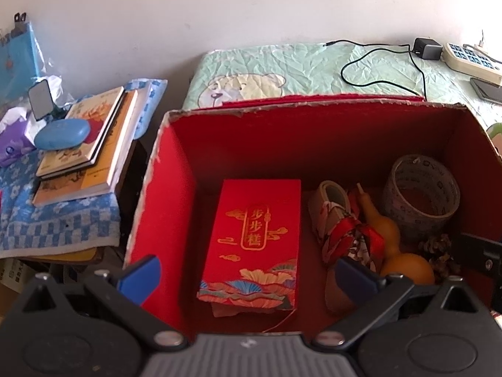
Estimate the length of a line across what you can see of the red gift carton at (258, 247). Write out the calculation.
Physical size ≈ 8.0 cm
Opposite edges: (209, 244), (298, 250)
Size in pixels = √((298 - 209)² + (250 - 244)²) = 89 px
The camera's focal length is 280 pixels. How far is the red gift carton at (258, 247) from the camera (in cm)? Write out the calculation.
Distance = focal length × physical size / size in pixels = 280 × 8.0 / 89 = 25.2 cm
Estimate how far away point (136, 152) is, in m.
0.470
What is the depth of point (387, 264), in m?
0.214
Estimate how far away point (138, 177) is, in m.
0.480
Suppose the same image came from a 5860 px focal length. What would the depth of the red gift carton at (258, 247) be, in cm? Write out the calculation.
Distance = focal length × physical size / size in pixels = 5860 × 8.0 / 89 = 526.7 cm
